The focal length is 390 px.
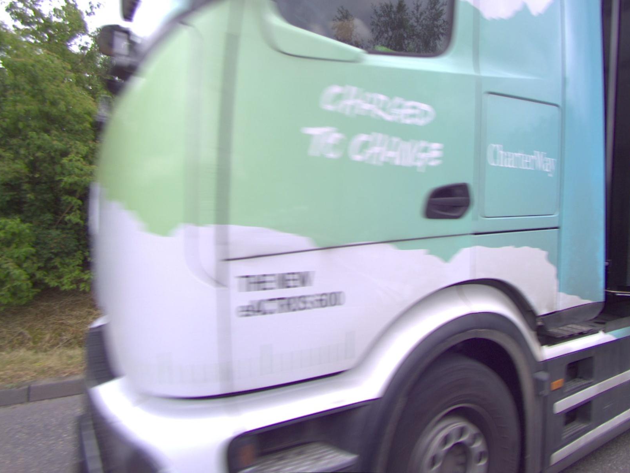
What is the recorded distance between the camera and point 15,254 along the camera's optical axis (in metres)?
5.10

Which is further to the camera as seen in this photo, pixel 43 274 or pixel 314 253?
pixel 43 274

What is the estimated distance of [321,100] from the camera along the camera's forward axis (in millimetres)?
1702

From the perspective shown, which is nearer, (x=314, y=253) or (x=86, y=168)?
(x=314, y=253)

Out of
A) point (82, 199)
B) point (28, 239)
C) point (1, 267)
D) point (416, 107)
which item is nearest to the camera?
point (416, 107)

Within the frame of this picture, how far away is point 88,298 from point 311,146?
5.59 meters

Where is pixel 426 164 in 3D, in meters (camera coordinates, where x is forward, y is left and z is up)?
(1.60, -0.47, 0.29)

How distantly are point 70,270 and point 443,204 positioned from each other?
5.83m

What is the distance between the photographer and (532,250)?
6.52ft

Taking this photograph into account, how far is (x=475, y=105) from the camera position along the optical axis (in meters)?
1.71

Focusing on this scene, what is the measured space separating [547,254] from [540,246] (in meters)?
0.09

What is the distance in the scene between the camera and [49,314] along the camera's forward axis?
559 cm

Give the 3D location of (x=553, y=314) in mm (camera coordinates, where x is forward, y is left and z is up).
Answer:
(2105, -1343, -421)

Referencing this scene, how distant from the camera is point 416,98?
1.56m

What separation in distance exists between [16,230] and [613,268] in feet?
20.8

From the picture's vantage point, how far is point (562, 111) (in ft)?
6.78

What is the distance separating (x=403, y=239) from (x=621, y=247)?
206 cm

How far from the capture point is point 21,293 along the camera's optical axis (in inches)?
210

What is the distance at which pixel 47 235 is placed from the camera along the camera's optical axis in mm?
5549

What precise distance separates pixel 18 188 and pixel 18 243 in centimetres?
107

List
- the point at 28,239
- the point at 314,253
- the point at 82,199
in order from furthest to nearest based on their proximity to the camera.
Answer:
1. the point at 82,199
2. the point at 28,239
3. the point at 314,253

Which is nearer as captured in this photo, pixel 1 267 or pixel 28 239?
pixel 1 267

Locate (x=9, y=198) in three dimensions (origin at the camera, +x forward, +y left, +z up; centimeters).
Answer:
(589, 443, 54)
